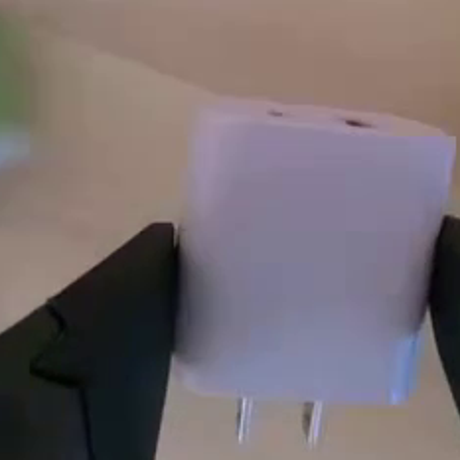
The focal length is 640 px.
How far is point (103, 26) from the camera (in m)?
0.163
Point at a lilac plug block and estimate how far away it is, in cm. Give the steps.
Position in the image: (310, 273)
Opposite edges: (183, 259), (425, 293)
Size in the image = sqrt((425 - 183)^2 + (293 - 259)^2) = 244 px
Actual size ≈ 3.6 cm
Distance from the camera = focal length * actual size / size in the image = 640 * 3.6 / 244 = 9.4 cm
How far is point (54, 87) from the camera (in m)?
0.166
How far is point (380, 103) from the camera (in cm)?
16.3
